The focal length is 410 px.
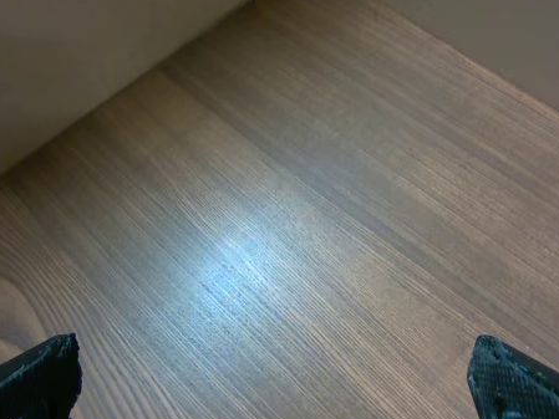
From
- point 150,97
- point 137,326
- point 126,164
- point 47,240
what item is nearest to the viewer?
point 137,326

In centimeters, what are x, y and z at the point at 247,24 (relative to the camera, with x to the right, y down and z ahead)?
(-4.5, -25.5, 55.7)

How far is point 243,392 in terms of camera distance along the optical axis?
0.356 m

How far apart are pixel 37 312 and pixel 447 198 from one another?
0.435 metres

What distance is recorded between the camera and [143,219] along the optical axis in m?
0.434

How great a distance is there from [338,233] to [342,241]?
11 mm

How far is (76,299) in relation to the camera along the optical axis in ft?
1.316

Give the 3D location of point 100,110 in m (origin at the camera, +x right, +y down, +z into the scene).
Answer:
(-0.224, -0.124, 0.504)

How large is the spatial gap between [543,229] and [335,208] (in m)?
0.212

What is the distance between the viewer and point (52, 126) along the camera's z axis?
0.479 m

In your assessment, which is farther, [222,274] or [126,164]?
[126,164]

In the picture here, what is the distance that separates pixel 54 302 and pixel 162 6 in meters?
0.357

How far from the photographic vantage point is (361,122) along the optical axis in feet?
1.564

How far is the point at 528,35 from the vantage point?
478 mm

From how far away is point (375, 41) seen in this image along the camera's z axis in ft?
1.746

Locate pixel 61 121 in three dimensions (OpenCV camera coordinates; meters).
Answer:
(-0.262, -0.106, 0.483)

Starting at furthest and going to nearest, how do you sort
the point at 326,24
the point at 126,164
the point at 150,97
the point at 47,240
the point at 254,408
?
the point at 326,24 > the point at 150,97 > the point at 126,164 > the point at 47,240 > the point at 254,408

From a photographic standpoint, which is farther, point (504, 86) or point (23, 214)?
point (504, 86)

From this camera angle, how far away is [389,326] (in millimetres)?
374

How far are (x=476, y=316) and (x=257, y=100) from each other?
13.30 inches

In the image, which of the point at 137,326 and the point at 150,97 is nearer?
the point at 137,326

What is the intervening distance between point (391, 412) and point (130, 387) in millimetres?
233

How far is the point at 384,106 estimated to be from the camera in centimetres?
48.6
